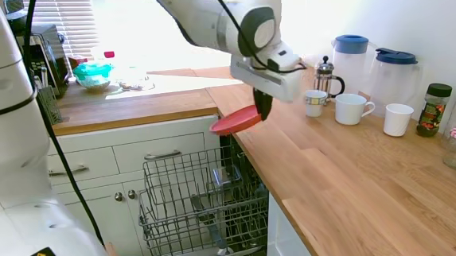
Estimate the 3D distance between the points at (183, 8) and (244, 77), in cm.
24.3
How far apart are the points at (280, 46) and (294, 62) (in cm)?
4.9
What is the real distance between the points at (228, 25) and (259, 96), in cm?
25.2
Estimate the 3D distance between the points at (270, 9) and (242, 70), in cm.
19.9
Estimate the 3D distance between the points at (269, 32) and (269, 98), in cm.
20.3
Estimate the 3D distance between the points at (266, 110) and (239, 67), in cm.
12.7
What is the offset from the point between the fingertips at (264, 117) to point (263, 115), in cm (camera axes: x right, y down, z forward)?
-0.3, -0.1, -2.1
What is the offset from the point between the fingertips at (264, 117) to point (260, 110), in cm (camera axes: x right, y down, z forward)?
-1.1, -1.3, -2.3
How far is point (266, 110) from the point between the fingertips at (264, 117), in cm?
3.5
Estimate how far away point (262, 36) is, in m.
0.574
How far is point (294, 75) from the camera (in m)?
0.672
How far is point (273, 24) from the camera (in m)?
0.590
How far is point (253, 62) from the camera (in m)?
0.676
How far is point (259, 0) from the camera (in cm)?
56.1
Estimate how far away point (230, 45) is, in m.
0.564
